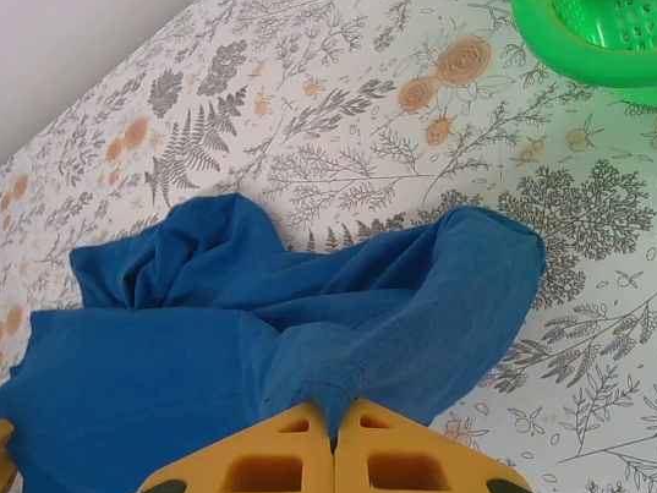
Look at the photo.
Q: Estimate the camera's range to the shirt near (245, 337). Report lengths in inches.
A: 13.5 inches from the camera.
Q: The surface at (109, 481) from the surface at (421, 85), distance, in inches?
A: I'd say 16.4 inches.
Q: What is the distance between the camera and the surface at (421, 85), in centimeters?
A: It's roughly 36.6 centimeters from the lens.
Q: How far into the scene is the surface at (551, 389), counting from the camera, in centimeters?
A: It's 26.9 centimeters away.
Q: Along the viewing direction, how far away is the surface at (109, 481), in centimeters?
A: Approximately 40.9 centimeters.
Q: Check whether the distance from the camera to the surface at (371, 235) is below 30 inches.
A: Yes.
